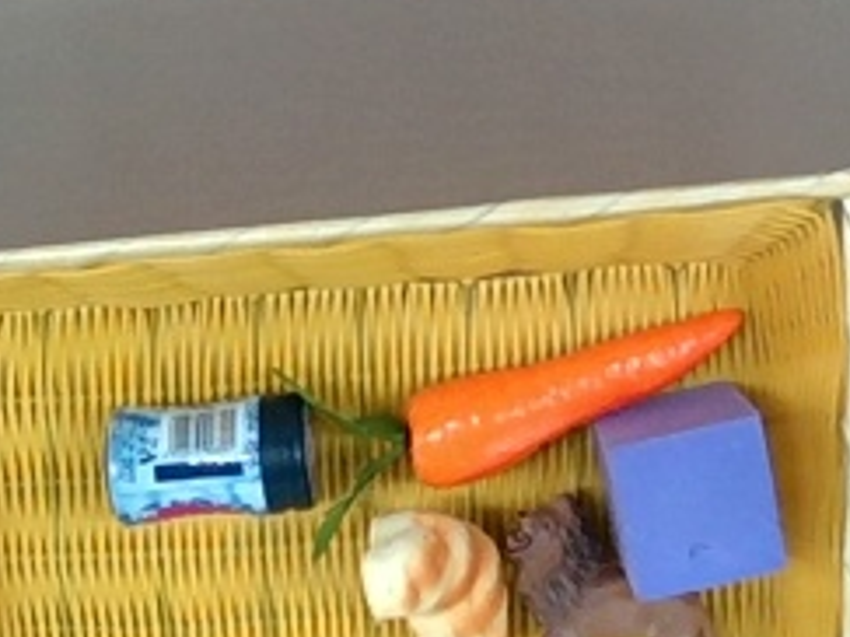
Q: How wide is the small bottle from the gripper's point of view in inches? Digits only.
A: 1.6
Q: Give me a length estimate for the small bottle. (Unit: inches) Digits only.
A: 3.0
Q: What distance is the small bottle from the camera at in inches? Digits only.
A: 20.6
